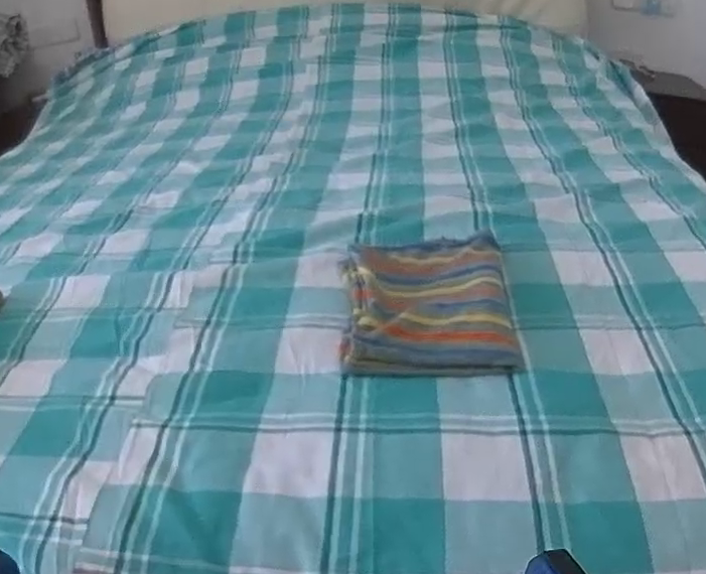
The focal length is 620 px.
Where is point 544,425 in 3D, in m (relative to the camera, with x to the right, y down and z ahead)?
(0.183, 0.125, 0.560)

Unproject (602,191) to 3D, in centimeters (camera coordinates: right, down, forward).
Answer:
(42.2, -16.9, 98.7)

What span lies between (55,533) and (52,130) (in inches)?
63.54

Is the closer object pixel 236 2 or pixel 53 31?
pixel 236 2

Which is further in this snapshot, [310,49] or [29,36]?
[29,36]

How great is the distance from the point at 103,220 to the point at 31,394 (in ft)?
1.528

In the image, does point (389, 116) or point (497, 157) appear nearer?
point (497, 157)

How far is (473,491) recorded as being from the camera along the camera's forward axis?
498mm

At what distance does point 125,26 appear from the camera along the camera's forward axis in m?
2.018

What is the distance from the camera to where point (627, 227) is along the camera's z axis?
0.873m

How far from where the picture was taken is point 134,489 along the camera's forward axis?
0.515 m

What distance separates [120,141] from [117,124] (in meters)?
0.192

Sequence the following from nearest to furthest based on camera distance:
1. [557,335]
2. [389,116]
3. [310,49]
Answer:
[557,335]
[389,116]
[310,49]

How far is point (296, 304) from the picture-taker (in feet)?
2.484

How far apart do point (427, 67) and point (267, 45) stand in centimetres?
49.2

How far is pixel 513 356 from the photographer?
63.9 centimetres

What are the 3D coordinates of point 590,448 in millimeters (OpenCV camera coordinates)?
(222, 140, 530)

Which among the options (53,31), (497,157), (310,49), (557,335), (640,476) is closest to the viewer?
(640,476)

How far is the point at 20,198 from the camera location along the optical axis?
1229mm

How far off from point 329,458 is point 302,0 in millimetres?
1735

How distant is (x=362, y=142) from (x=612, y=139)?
0.553 metres

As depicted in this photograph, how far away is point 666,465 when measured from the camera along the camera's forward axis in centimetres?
50.7

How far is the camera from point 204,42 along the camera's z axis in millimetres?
1860
